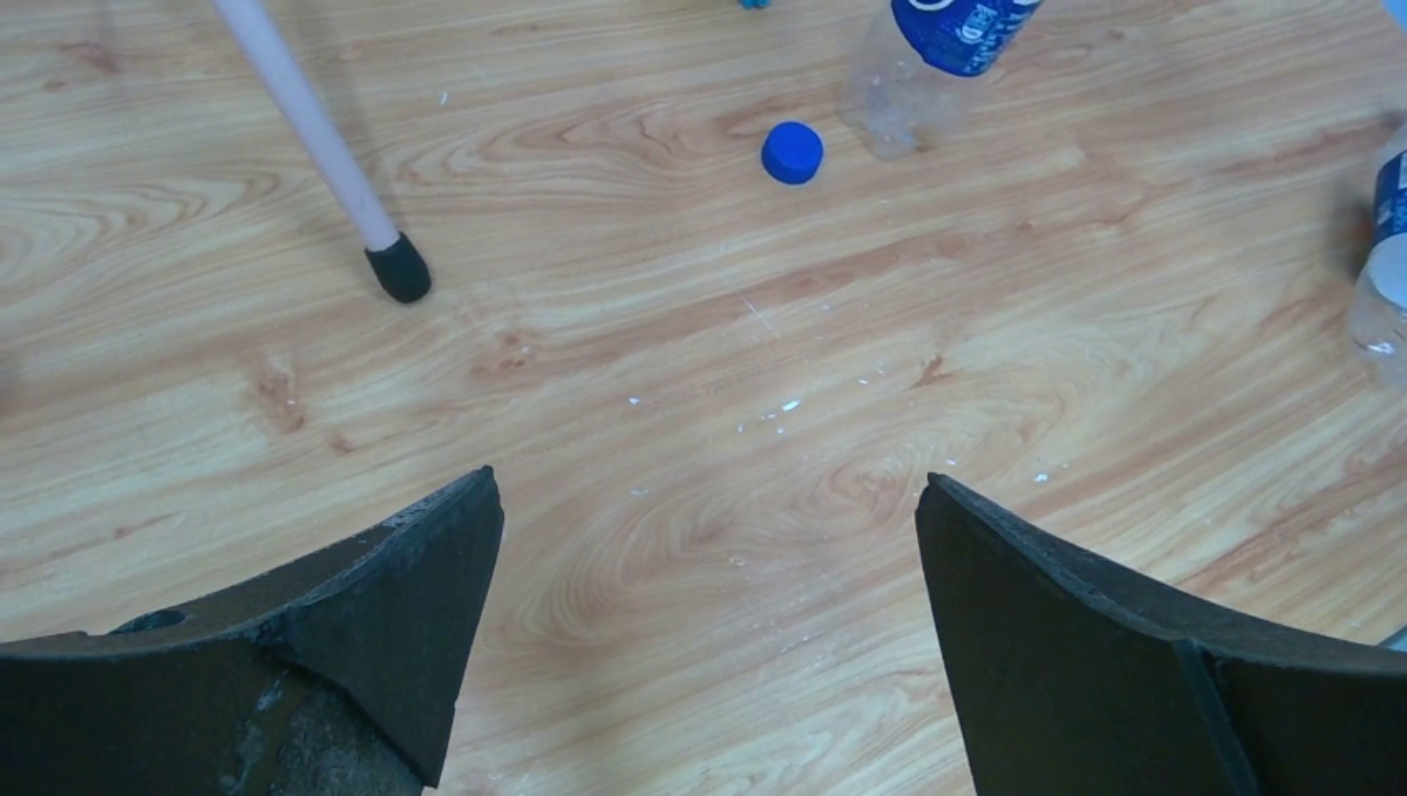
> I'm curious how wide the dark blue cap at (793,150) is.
30 mm
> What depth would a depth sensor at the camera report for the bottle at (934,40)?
310 mm
